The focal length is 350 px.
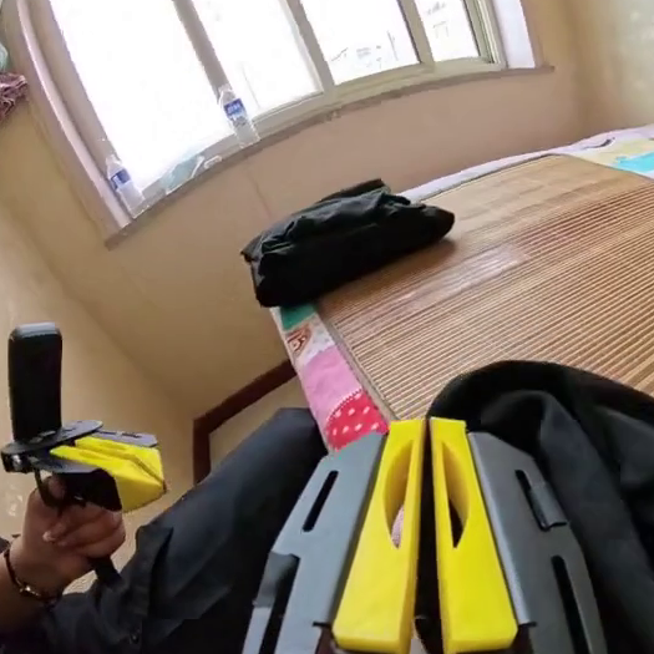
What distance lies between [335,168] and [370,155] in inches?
5.26

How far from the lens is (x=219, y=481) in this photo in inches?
11.78

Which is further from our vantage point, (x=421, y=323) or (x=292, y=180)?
(x=292, y=180)

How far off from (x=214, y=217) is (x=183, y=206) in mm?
118

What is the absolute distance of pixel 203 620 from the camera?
20.1 centimetres

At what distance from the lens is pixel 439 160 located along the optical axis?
4.161 ft

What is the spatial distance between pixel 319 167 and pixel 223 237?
0.400 meters

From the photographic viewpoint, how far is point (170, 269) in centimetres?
125.5

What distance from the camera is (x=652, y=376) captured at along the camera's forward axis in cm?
17.8

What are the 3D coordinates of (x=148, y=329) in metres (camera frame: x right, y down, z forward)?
(-0.686, -0.025, 1.315)

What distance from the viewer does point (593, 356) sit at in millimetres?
220

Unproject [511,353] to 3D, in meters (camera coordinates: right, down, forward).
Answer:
(0.150, 0.016, 0.262)

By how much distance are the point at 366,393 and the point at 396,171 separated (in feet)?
3.861

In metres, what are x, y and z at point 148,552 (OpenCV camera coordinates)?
(-0.169, 0.176, 0.249)

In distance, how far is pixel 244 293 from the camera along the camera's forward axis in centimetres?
134.1

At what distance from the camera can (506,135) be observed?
1258 mm

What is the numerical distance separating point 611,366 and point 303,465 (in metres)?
0.275

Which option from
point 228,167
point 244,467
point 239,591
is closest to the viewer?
point 239,591

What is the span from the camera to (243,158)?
1.186 m

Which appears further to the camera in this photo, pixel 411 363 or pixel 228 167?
pixel 228 167

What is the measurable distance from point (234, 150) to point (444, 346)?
1.164 meters

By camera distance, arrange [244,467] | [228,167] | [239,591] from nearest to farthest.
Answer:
[239,591], [244,467], [228,167]

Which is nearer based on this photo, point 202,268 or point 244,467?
point 244,467
